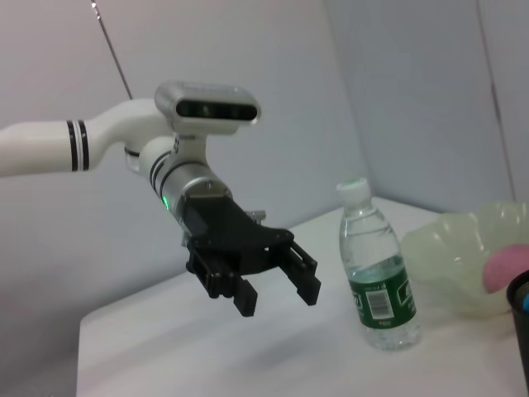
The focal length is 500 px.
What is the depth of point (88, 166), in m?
0.537
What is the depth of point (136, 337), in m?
0.725
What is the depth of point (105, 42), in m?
0.817
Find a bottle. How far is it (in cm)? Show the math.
Location: (369, 247)
Edges: (352, 180), (395, 349)
Size in pixels = sqrt((395 - 352)^2 + (349 - 180)^2) = 174 px
Real size ≈ 18.0 cm
Depth = focal length * real size / size in pixels = 500 * 18.0 / 174 = 51.7 cm
